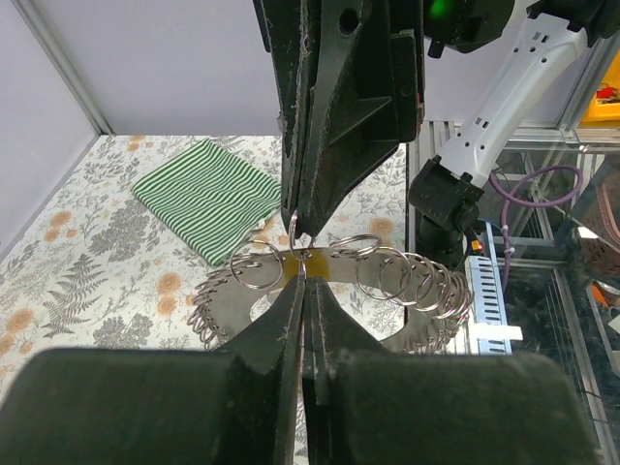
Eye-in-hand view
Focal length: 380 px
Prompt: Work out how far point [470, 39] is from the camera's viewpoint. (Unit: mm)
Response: roughly 259 millimeters

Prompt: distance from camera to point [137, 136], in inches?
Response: roughly 34.2 inches

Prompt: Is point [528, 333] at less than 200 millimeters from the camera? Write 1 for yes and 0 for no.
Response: 0

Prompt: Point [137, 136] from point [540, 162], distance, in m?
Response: roughly 0.856 meters

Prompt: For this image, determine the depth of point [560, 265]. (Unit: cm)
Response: roughly 54.8 centimeters

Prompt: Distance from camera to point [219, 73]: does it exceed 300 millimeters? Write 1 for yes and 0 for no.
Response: 1

